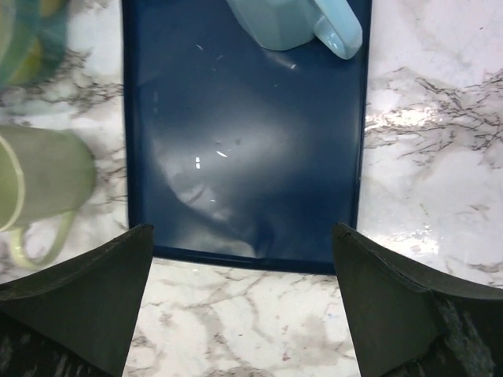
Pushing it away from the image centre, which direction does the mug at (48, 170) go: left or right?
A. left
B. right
A
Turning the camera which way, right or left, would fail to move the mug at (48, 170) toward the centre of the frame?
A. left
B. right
B
